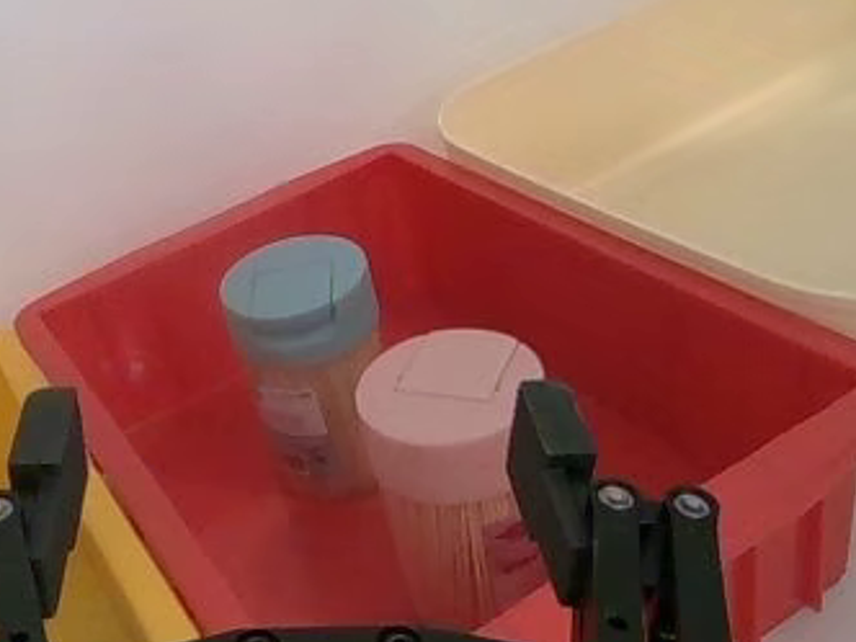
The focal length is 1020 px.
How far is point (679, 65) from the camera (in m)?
0.539
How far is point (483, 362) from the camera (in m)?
0.288
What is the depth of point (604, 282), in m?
0.363
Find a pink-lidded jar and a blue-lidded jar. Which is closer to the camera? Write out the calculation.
Pink-lidded jar: at (439, 393), depth: about 28.2 cm
Blue-lidded jar: at (302, 310), depth: about 33.4 cm
Comparison: 28.2 < 33.4
Closer to the camera: pink-lidded jar
